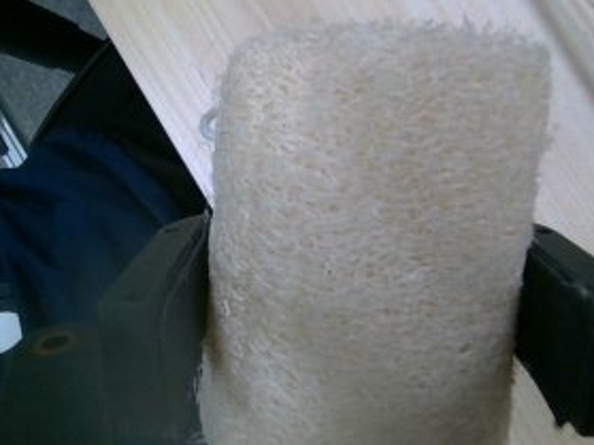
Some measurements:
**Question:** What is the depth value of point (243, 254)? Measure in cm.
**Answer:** ~7.5cm

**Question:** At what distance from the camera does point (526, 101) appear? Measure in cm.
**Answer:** ~6.6cm

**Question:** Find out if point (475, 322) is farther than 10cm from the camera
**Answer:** no

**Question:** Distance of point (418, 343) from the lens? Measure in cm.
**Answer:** ~7.1cm

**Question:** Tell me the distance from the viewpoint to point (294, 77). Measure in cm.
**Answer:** ~6.5cm

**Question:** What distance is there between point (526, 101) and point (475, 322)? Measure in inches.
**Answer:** ~1.4in

